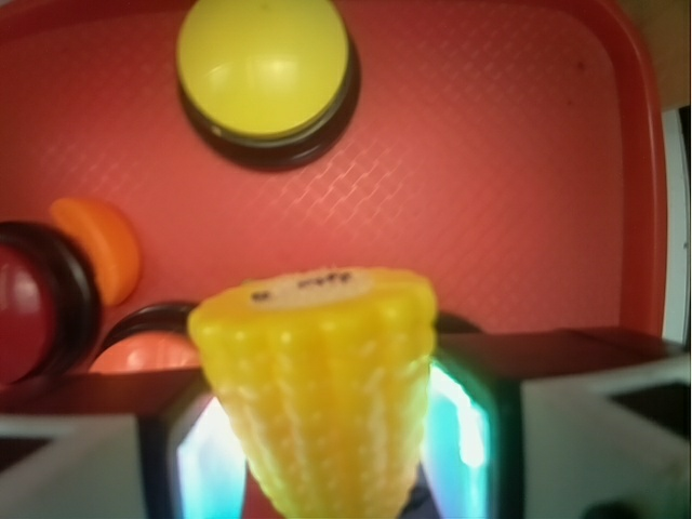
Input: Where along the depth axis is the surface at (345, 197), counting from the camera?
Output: 0.183 m
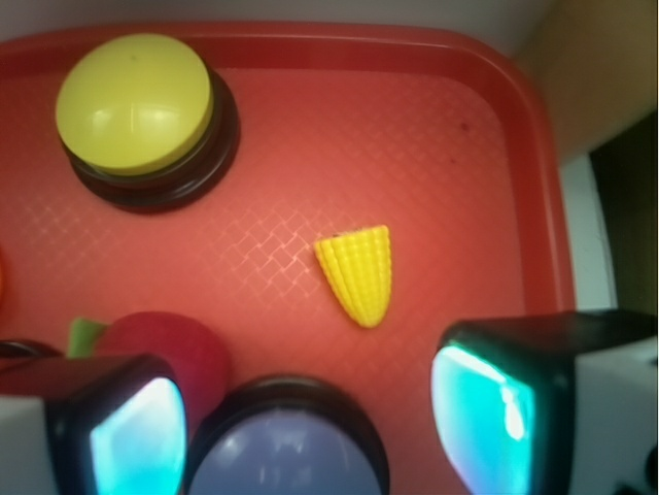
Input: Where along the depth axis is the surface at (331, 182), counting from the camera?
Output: 0.177 m
